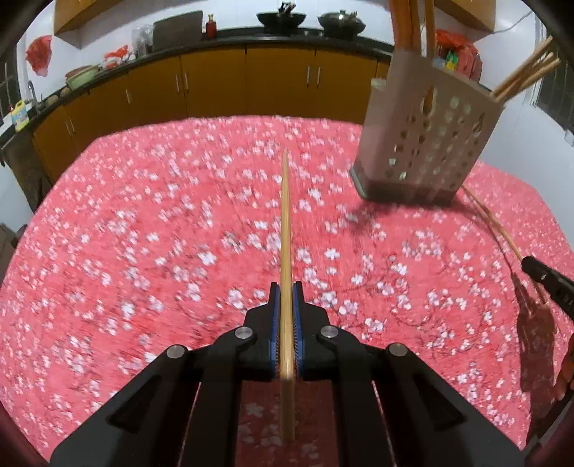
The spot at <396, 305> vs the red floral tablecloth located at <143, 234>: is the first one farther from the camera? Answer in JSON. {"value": false}
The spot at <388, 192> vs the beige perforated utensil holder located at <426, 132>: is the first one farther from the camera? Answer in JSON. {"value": true}
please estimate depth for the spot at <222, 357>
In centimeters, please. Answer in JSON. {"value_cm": 6.1}
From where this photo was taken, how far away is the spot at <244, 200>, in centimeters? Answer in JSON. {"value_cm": 19.3}
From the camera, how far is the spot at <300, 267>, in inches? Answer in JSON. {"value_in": 6.1}
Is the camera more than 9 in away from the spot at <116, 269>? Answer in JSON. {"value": false}
